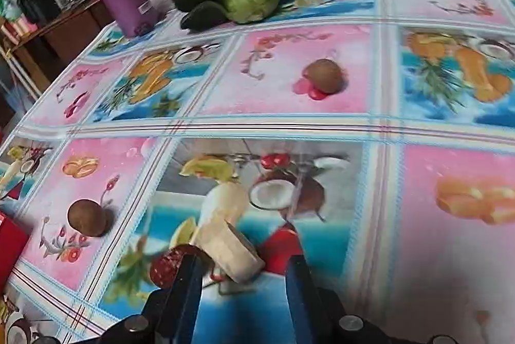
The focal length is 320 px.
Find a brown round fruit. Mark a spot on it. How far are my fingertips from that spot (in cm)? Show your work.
Where the fingertips would meet: pixel (245, 268), depth ≈ 12.9 cm
Brown round fruit: pixel (325, 73), depth ≈ 18.7 cm
Forward = object depth - fingertip depth = 18.7 - 12.9 = 5.8 cm
Right of the fingertips ≈ 5.1 cm
Down from the fingertips ≈ -10.4 cm
Straight-line distance = sqrt(forward^2 + right^2 + down^2) = sqrt(5.8^2 + 5.1^2 + (-10.4)^2) = 13.0 cm
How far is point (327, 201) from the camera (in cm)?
15.2
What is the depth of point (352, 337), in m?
0.071
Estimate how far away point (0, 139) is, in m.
2.584
